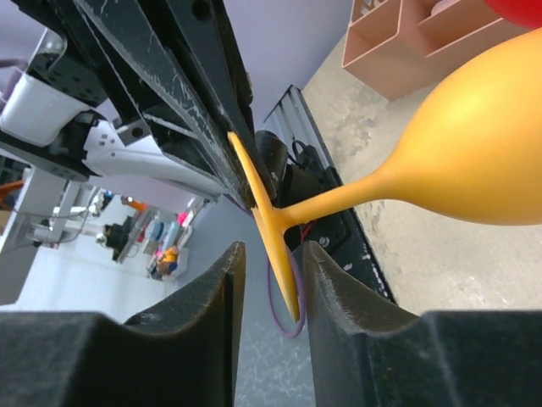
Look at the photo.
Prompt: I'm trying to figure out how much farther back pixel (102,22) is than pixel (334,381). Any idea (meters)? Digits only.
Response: 0.078

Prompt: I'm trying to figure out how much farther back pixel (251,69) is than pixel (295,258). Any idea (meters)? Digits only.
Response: 0.171

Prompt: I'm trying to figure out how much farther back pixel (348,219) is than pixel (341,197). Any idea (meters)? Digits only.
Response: 0.341

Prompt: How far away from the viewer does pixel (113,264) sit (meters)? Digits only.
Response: 3.103

